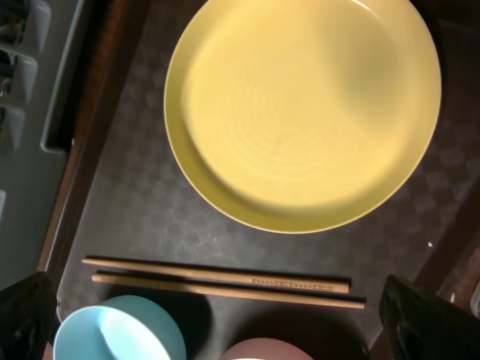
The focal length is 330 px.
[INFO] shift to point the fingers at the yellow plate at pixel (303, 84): 0.06 m right and 0.04 m up
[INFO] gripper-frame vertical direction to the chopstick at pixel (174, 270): down
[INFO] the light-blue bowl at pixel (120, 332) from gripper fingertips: 0.27 m
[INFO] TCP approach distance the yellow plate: 0.18 m
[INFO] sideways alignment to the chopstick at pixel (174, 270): 0.04 m left
